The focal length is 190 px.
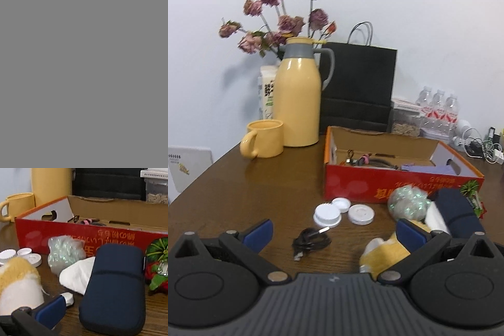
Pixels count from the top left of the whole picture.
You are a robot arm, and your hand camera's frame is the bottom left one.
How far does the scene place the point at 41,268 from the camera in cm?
32.9

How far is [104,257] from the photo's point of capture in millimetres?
256

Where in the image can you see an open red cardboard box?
[87, 241]

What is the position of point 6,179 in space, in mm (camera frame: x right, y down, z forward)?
(-471, -407, 1002)

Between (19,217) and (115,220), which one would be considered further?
(115,220)

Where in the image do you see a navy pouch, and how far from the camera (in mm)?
(114,290), 211 mm

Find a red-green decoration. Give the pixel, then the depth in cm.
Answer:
[165,269], 24.6 cm

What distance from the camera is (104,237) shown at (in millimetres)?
301

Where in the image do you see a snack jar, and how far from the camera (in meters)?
(160,191), 0.555 meters

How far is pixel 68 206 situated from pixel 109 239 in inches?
11.17

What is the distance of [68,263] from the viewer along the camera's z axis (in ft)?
0.911

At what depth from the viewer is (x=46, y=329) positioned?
0.075 metres

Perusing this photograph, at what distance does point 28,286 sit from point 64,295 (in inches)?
2.07

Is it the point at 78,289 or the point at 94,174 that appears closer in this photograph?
the point at 78,289

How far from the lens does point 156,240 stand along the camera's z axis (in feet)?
0.881

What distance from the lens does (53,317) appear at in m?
0.115

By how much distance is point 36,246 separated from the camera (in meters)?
0.371

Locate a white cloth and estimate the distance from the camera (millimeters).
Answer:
(78, 275), 258 millimeters

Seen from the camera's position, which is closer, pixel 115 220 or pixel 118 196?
pixel 115 220

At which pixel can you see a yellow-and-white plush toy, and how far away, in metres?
[4,284], 0.209 metres

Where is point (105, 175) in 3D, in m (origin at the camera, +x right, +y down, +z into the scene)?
(0.065, -0.265, 0.631)

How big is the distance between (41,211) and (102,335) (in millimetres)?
329

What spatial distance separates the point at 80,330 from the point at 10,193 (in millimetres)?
1012
